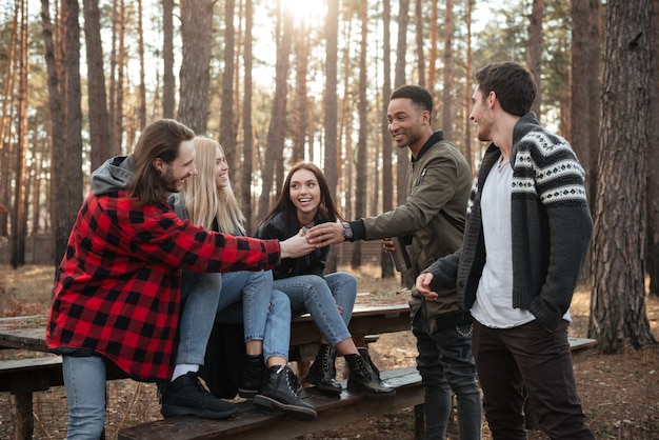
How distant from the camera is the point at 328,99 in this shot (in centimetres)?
1705

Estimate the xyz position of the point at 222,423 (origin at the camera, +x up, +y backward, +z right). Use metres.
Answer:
(-0.99, -3.05, -0.52)

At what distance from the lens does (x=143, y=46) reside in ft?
90.9

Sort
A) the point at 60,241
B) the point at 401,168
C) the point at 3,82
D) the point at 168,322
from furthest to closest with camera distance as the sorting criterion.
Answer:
the point at 3,82
the point at 401,168
the point at 60,241
the point at 168,322

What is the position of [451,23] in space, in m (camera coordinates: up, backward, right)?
(6.68, -21.42, 4.14)

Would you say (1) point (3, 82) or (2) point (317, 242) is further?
(1) point (3, 82)

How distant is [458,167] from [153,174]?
5.90 ft

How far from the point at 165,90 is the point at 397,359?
12961 millimetres

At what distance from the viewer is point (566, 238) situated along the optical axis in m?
2.51

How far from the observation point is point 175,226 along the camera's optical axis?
2.99 meters

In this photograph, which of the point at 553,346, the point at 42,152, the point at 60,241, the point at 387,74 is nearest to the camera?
the point at 553,346

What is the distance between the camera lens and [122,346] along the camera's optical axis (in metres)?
2.94

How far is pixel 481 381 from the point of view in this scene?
297 cm

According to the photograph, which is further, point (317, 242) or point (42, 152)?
point (42, 152)

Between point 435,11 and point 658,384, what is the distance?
766 inches

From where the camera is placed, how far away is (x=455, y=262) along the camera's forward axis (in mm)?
3346

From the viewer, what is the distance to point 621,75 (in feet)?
25.0

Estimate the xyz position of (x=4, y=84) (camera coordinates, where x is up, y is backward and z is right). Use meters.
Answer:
(5.97, -27.81, -14.34)

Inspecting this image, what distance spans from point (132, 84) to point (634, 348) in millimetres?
33438

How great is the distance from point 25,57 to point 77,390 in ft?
80.5

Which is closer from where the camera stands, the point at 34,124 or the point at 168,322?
the point at 168,322

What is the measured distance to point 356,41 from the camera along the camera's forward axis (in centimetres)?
2625

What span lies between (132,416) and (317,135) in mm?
39948
